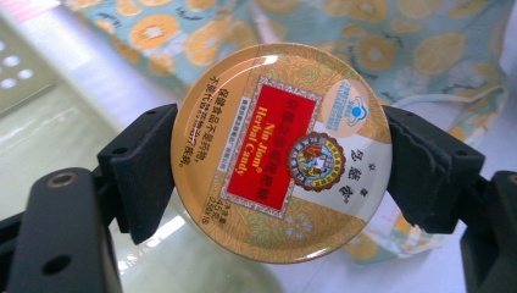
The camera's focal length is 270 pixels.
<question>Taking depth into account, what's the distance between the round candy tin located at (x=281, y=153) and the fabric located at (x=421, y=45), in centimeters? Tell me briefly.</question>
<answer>Close to 30.9 centimeters.</answer>
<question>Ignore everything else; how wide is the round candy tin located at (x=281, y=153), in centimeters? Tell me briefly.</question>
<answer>6.4 centimeters</answer>
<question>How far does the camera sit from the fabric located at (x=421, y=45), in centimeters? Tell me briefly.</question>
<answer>Around 29.9 centimeters.</answer>
